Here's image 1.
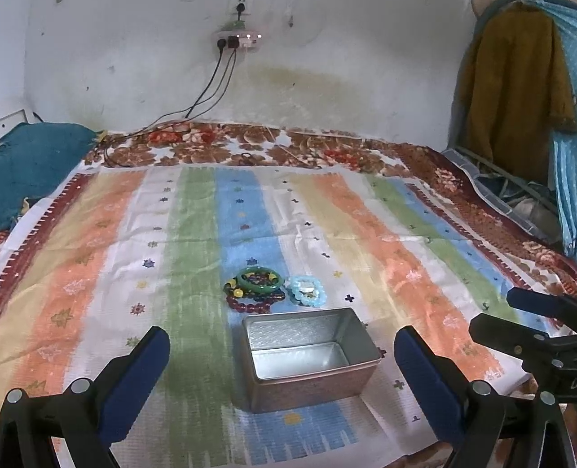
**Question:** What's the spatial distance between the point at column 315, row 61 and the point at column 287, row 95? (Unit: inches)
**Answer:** about 7.6 inches

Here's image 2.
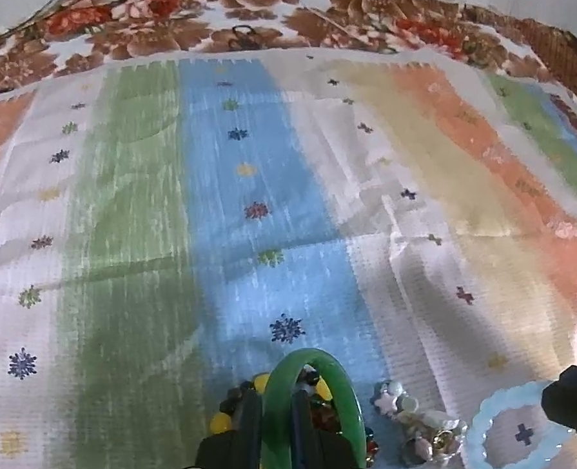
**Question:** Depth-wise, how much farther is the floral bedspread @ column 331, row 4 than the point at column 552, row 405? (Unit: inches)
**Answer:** about 22.5 inches

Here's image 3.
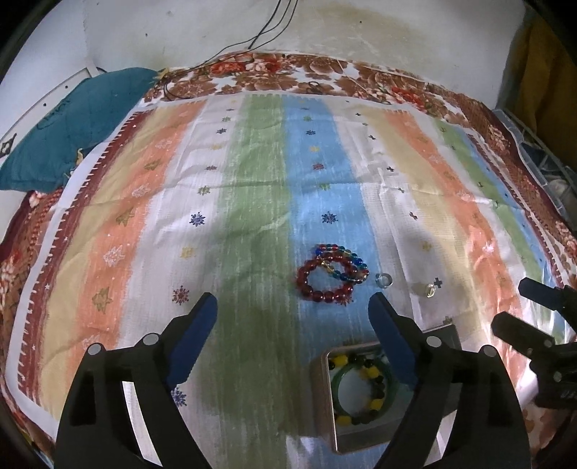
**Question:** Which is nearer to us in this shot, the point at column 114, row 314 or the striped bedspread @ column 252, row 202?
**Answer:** the point at column 114, row 314

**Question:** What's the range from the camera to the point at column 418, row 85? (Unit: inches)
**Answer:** about 26.9 inches

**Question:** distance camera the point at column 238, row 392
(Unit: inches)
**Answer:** about 6.9 inches

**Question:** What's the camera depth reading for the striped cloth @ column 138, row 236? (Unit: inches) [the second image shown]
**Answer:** about 12.0 inches

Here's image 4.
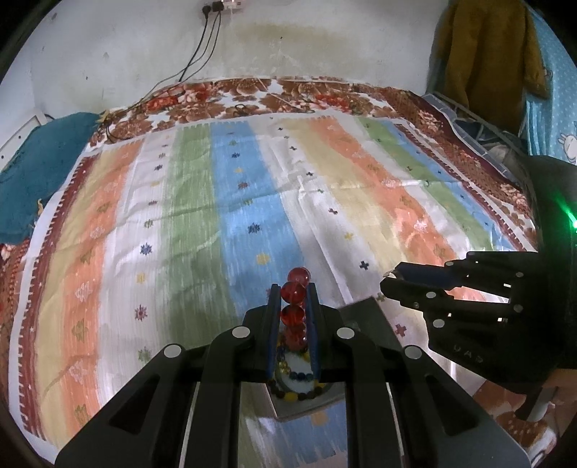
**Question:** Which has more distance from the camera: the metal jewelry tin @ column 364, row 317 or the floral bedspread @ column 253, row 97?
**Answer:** the floral bedspread

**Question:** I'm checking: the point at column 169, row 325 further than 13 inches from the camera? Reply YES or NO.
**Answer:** NO

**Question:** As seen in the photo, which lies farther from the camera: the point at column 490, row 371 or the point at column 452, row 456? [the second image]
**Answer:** the point at column 490, row 371

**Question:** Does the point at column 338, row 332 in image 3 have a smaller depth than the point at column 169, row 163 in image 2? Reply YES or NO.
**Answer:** YES

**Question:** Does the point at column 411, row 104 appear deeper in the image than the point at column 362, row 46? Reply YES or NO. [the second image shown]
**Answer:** NO

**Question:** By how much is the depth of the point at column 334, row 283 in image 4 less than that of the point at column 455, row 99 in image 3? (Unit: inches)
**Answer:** 14.1 inches

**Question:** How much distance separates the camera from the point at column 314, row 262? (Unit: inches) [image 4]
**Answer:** about 12.8 inches

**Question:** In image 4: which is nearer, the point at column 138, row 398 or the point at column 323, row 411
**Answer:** the point at column 138, row 398

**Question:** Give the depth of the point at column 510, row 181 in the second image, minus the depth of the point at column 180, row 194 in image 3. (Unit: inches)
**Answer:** 4.2 inches

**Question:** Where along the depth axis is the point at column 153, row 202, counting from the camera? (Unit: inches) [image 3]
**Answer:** about 11.9 inches

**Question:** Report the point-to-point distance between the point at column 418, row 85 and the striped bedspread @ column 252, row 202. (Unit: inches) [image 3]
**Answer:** about 37.4 inches

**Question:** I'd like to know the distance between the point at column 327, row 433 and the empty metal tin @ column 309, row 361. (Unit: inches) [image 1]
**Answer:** about 4.1 inches

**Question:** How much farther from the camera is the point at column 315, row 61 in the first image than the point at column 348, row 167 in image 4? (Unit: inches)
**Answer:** 19.4 inches

